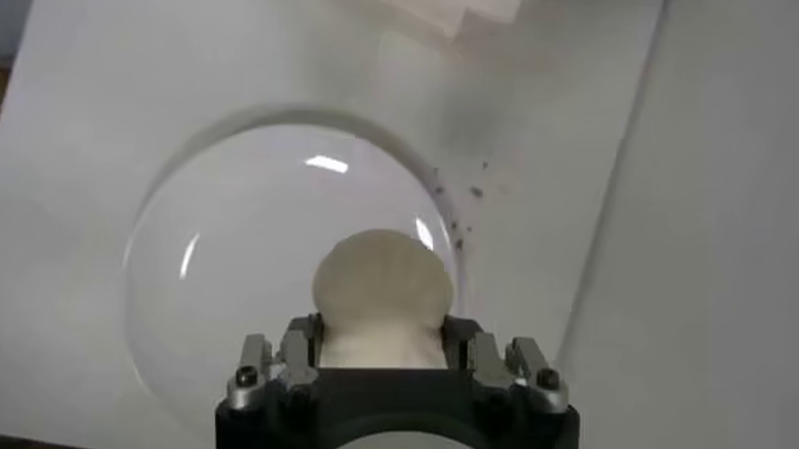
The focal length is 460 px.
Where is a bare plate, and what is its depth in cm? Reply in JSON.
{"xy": [217, 294], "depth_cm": 41.6}
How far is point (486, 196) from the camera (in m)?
0.462
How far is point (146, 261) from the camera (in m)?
0.396
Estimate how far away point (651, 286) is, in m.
0.489
